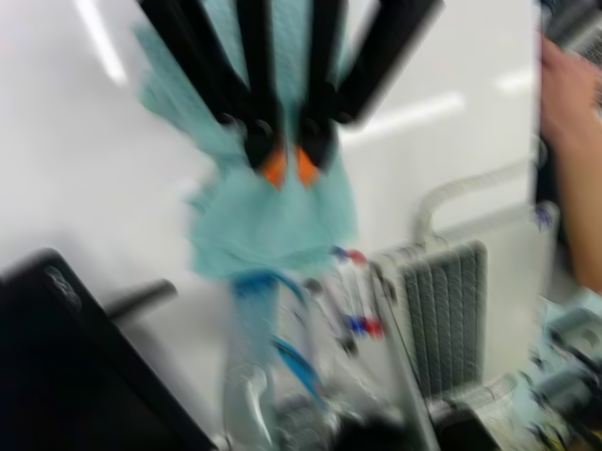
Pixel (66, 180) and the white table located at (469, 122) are 378 millimetres apart.
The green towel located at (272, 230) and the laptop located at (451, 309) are 265 millimetres apart.
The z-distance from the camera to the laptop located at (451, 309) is 285 millimetres.
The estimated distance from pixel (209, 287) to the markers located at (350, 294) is 160 millimetres.
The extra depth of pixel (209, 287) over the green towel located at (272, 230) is 64 millimetres.
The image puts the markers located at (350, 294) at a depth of 260 millimetres.
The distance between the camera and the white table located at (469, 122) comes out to 215 millimetres.
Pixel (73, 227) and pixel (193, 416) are 310 millimetres apart.
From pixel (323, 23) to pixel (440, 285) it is 296 millimetres.
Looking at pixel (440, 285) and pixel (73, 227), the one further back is pixel (440, 285).
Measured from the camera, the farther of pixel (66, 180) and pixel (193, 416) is pixel (193, 416).
